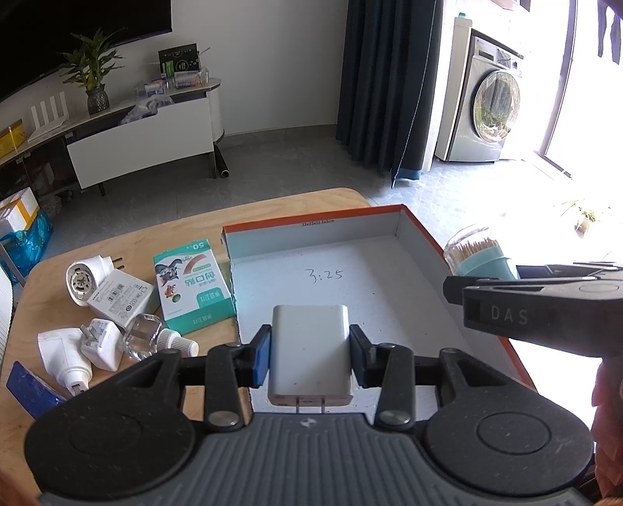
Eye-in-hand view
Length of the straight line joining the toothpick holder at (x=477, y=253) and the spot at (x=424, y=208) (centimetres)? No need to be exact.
About 112 centimetres apart.
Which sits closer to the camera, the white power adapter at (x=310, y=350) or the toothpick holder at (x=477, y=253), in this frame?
The white power adapter, it seems.
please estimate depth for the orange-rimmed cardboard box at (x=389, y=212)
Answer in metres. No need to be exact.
The depth is 0.37 metres.
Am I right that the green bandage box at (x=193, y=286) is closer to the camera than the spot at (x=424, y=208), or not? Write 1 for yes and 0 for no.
1
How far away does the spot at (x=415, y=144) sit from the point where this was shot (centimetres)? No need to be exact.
It's roughly 116 centimetres from the lens.
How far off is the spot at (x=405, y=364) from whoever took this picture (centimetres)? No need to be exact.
It's roughly 9 centimetres from the lens.
